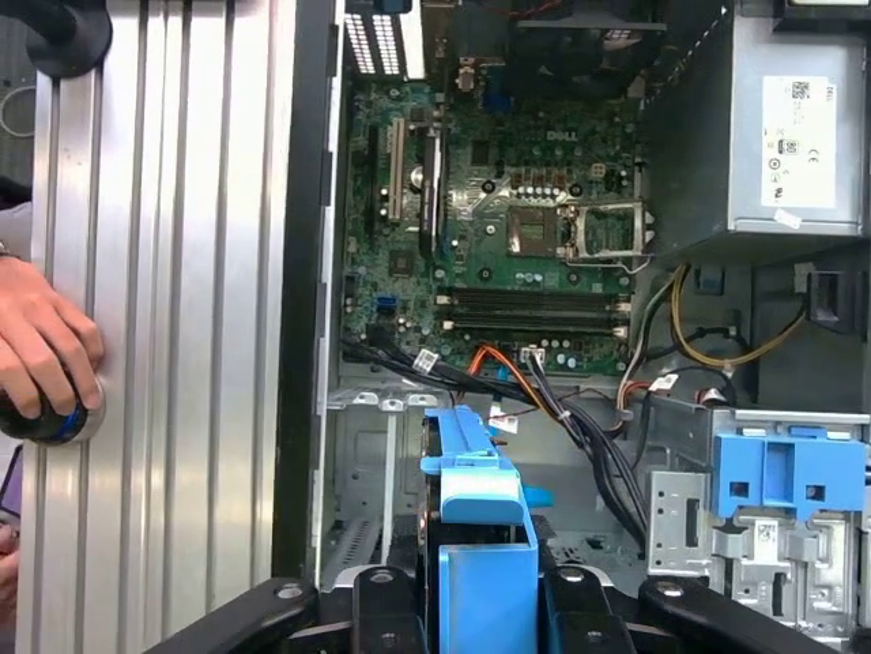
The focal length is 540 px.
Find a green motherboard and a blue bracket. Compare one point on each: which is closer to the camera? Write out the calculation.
Green motherboard: pixel (491, 228), depth ≈ 45.6 cm
Blue bracket: pixel (806, 473), depth ≈ 29.9 cm
Depths: 29.9 < 45.6
Answer: blue bracket
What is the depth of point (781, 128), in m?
0.316
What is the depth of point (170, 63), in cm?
49.0
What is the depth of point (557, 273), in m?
0.457
